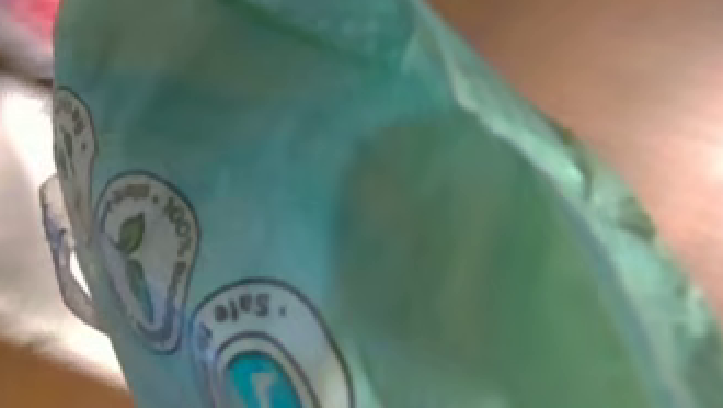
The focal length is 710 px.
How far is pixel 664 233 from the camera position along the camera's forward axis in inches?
9.99

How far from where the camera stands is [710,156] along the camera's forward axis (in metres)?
0.25

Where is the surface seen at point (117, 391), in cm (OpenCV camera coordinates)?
(-9.0, 6.9, 25.2)

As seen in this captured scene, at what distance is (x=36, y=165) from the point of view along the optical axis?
228mm

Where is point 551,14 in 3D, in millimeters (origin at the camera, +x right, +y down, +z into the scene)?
(59, -59, 231)

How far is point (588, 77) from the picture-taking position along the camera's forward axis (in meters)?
0.24

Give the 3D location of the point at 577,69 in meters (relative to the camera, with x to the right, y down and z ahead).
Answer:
(0.069, -0.043, 0.236)

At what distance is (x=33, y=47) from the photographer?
8.61 inches

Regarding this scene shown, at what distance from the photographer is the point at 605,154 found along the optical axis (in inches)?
9.57

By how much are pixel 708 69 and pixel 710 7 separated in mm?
19

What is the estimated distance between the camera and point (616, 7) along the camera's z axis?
23.2 centimetres

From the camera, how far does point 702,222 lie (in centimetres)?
25.4

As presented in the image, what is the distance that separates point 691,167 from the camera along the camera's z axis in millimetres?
248
